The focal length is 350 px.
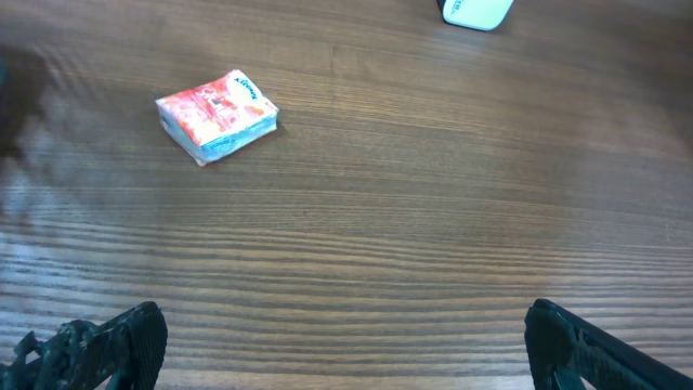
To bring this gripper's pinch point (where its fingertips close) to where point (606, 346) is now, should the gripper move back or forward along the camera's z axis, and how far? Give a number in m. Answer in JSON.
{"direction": "back", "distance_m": 0.026}

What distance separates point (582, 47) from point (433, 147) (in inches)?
14.84

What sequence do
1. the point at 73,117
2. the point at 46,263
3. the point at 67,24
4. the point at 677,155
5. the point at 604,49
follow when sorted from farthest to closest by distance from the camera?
the point at 604,49
the point at 677,155
the point at 67,24
the point at 73,117
the point at 46,263

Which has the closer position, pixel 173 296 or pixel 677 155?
pixel 173 296

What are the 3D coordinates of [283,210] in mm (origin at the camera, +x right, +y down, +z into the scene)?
(-47, 11, 259)

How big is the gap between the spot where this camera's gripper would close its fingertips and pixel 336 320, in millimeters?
141

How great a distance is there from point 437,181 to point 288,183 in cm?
13.2

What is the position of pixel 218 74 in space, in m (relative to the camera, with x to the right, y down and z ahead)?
(-0.115, -0.108, 0.311)

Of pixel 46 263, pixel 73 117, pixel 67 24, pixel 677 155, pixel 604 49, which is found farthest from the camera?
pixel 604 49

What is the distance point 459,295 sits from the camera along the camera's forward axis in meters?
0.260

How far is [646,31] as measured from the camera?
622 mm

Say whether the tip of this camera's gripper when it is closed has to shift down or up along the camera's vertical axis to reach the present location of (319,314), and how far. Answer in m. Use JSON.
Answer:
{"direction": "down", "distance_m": 0.043}

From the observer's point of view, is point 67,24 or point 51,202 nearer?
point 51,202

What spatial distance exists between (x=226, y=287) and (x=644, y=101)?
593 millimetres

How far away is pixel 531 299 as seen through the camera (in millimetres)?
274

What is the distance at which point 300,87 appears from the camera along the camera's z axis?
32.8cm

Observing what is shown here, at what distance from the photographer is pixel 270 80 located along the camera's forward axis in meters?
0.323

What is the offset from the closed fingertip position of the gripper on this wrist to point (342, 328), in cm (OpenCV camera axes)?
(-0.2, 5.2, 13.1)

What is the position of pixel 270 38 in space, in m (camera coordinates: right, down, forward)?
(-0.078, -0.159, 0.353)

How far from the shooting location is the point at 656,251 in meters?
0.337

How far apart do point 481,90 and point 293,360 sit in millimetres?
344

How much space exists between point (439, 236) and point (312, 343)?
129mm

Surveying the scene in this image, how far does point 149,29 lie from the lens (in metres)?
0.317

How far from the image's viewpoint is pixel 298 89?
32.6 centimetres

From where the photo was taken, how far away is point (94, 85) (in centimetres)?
27.3

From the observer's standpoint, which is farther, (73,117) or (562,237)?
(562,237)

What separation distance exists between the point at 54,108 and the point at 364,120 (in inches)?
9.48
